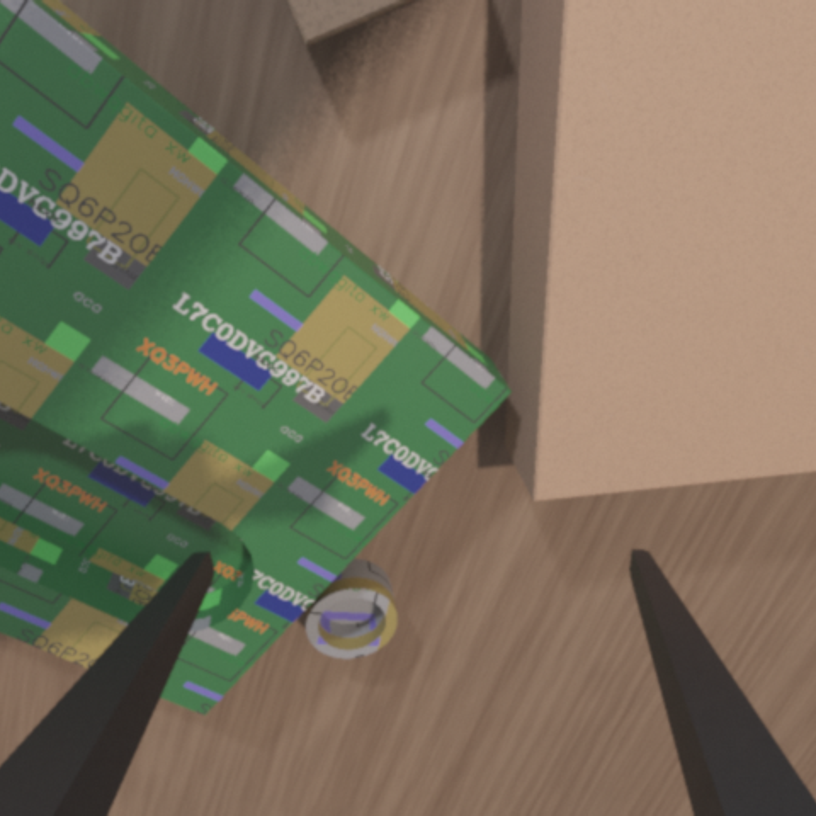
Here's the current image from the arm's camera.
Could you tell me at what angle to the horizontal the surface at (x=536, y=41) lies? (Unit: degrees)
90°
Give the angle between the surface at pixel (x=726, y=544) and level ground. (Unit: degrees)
0°
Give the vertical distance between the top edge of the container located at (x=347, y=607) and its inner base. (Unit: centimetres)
1.4 centimetres
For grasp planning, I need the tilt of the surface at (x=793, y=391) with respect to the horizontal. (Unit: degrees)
0°
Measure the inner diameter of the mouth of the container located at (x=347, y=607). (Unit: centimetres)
2.6 centimetres
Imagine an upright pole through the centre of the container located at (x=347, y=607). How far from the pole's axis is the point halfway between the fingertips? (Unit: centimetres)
12.1 centimetres
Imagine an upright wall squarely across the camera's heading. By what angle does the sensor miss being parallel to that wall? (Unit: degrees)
63°
